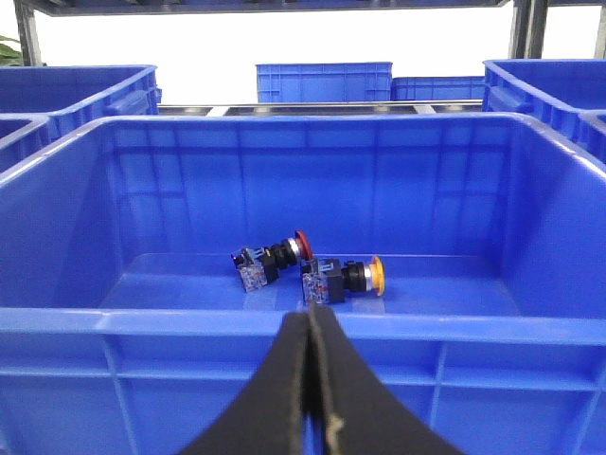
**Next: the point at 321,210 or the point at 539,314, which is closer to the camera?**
Going with the point at 539,314.

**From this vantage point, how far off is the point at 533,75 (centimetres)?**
Close to 74.4 cm.

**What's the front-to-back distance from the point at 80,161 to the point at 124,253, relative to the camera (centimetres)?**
About 8.7 cm.

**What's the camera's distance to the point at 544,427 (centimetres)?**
The point at 544,427 sits about 21.4 cm away.

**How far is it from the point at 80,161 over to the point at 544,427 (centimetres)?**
Approximately 40.2 cm.

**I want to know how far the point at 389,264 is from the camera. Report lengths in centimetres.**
Maybe 51.2 cm.

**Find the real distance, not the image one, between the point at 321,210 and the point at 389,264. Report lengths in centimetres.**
Estimated: 9.6 cm.

